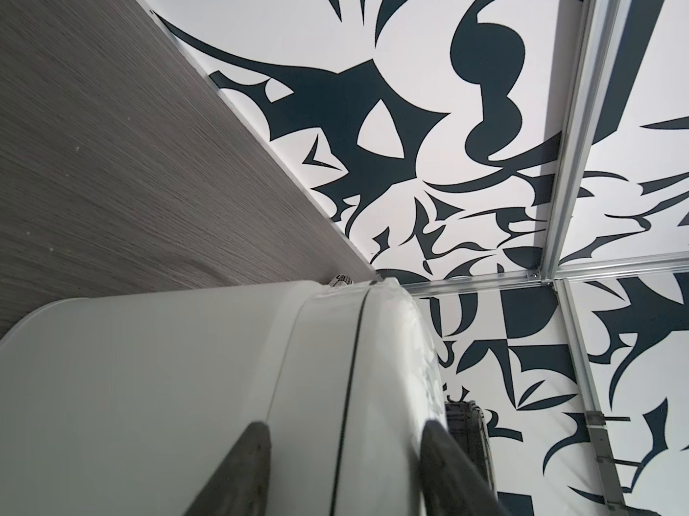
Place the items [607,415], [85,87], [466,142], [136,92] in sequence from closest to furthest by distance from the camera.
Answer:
[85,87] → [136,92] → [466,142] → [607,415]

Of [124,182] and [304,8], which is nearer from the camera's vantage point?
[124,182]

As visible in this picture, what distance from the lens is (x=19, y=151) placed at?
0.20m

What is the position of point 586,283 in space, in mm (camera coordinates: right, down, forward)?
(624, 62, 864)

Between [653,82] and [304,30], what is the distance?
428mm

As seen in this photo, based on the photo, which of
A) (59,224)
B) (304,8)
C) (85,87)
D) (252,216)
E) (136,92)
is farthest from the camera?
(252,216)

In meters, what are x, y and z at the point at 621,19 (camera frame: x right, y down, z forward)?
(0.266, -0.215, 0.319)

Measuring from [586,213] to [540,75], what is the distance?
1.226ft

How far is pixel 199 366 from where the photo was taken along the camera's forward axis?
12.9 centimetres

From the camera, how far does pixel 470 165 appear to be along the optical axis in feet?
1.79

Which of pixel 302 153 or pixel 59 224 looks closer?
pixel 59 224

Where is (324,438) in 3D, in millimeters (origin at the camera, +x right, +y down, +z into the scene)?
(-6, 47, 91)

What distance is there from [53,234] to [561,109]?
567 mm

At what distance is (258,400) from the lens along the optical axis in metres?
0.11

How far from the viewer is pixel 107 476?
0.12 metres

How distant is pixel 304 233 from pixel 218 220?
0.636ft

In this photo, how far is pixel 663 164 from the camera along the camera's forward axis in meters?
0.54

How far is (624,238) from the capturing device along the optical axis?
0.74m

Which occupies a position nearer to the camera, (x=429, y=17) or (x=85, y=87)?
(x=85, y=87)

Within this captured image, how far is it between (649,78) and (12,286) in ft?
2.12

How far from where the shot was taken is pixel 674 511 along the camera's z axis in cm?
66.5

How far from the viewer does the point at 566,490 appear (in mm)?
736

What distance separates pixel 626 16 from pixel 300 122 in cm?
36.6
